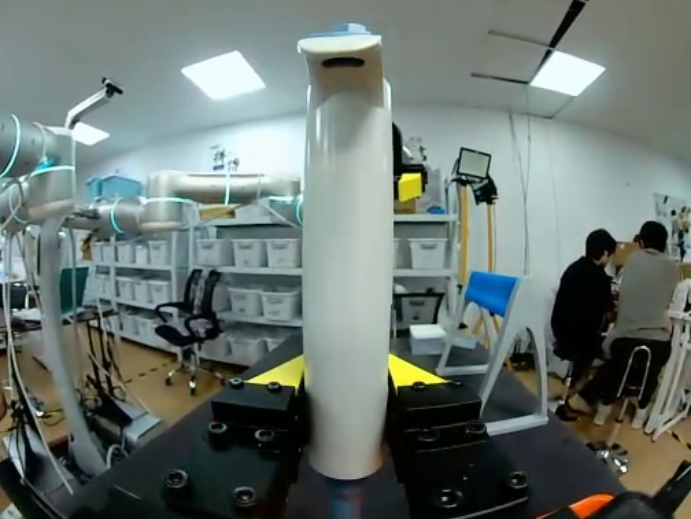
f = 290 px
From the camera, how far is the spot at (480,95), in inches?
90.0 inches
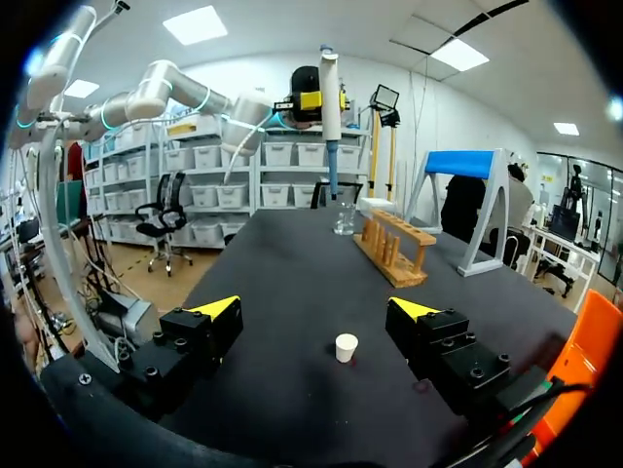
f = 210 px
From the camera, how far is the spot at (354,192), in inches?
79.5 inches
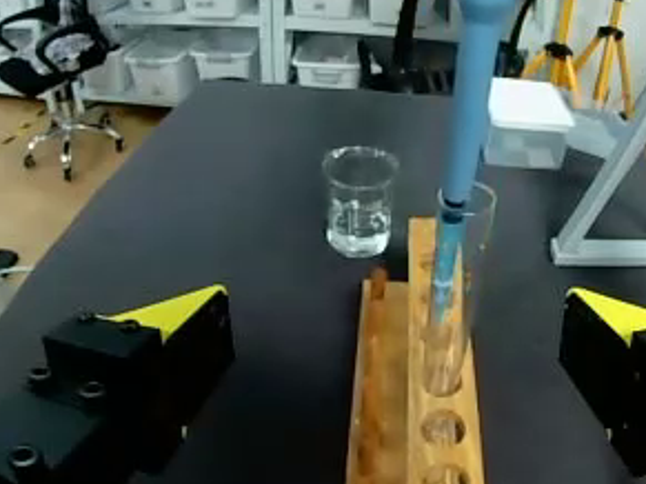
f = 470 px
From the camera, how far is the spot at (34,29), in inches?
76.9 inches
